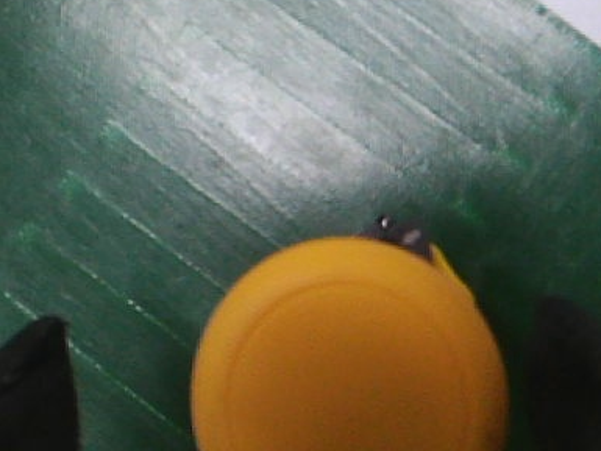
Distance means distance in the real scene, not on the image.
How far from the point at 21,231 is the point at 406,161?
0.286ft

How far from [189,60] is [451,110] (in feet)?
0.194

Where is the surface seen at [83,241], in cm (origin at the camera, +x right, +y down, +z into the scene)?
(-4.8, 0.3, 17.2)

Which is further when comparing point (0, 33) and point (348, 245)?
point (0, 33)

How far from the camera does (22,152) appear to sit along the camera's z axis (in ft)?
0.568

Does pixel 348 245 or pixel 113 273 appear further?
pixel 113 273

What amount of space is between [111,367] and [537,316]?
99 mm

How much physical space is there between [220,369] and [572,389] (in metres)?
0.047

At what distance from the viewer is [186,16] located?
0.169 m

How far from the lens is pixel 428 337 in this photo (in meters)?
0.108

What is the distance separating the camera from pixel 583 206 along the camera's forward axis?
161 mm

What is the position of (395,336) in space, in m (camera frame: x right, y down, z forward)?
(0.013, 0.015, 0.108)

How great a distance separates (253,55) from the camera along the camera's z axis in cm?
16.8

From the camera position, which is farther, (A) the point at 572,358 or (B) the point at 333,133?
(B) the point at 333,133

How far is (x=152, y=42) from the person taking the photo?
0.170m

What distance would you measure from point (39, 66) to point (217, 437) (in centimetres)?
10.2

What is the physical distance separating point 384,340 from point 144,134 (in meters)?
0.086

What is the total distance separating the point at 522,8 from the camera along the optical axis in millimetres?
163

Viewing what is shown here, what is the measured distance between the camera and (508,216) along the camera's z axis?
16.3 cm

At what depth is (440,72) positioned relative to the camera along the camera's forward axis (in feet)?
0.541

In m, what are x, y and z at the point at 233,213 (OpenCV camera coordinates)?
(-0.015, -0.003, 0.169)
